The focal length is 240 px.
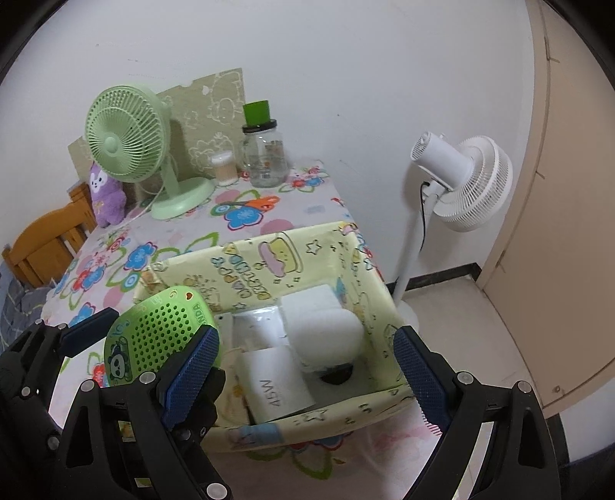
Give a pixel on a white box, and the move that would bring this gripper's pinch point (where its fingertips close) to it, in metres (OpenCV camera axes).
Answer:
(275,385), offset (-0.023, 0.052, 0.026)

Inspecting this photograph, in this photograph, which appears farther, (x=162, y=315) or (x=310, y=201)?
(x=310, y=201)

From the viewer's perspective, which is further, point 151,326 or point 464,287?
point 464,287

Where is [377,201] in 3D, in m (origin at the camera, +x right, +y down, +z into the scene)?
(0.230, -0.200, 0.725)

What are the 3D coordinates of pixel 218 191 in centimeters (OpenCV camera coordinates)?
(-20.5, -16.8, 50.8)

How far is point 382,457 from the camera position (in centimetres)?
13.9

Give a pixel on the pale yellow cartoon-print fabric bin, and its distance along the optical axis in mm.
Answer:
(285,254), 206 mm

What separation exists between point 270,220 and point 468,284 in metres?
1.229

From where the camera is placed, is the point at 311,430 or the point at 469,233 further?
the point at 469,233

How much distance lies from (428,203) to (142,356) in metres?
0.661

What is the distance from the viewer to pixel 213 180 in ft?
1.799

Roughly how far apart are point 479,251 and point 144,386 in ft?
4.453

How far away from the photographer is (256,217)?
40.4cm

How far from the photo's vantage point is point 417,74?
0.440 meters

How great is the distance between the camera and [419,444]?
0.140m

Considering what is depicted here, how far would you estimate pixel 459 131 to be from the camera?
562mm

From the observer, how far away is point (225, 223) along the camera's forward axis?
15.90 inches

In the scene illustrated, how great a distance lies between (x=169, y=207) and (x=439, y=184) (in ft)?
2.157

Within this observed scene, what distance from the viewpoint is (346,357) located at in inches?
6.20
